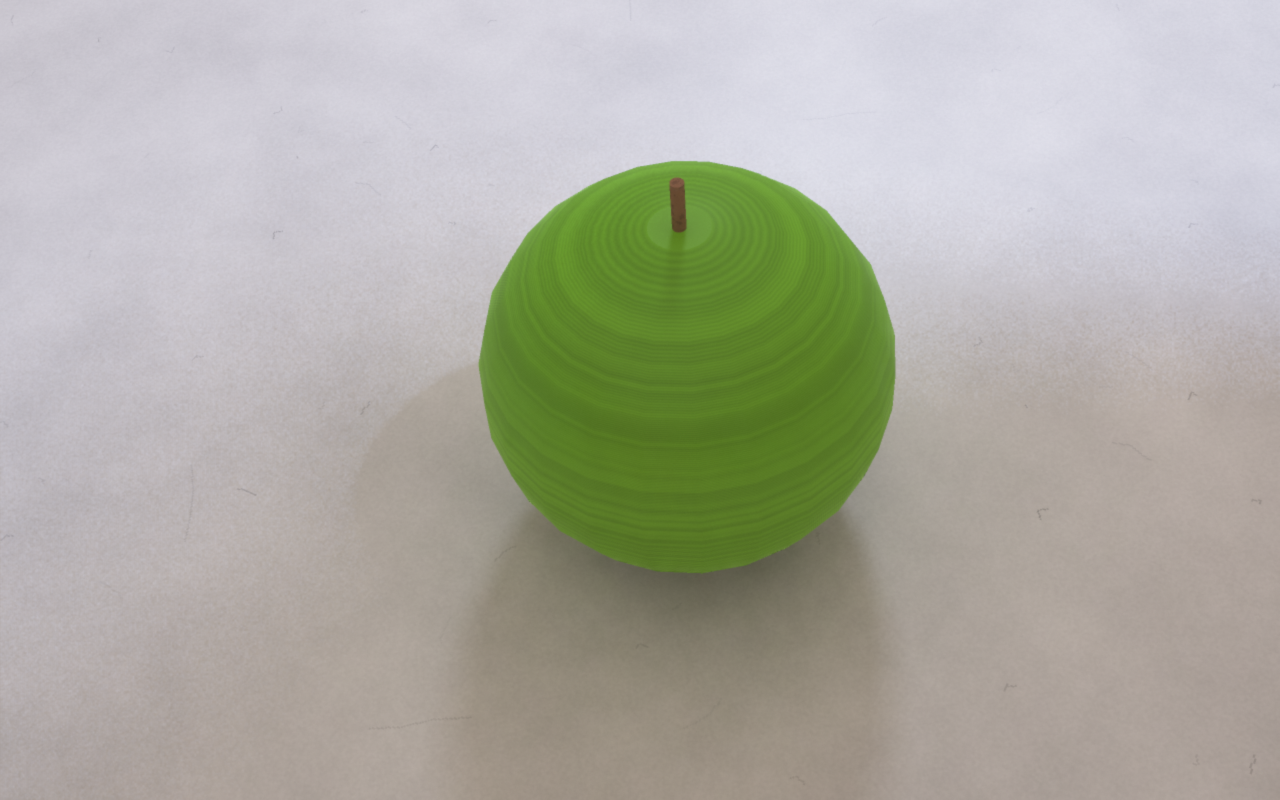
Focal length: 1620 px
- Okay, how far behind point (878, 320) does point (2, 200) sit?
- 11.4cm
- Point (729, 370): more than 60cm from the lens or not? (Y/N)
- N
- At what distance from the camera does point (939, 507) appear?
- 32.2cm
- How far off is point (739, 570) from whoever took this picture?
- 31.5cm
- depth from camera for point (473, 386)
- 35.0cm
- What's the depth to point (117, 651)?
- 31.1cm
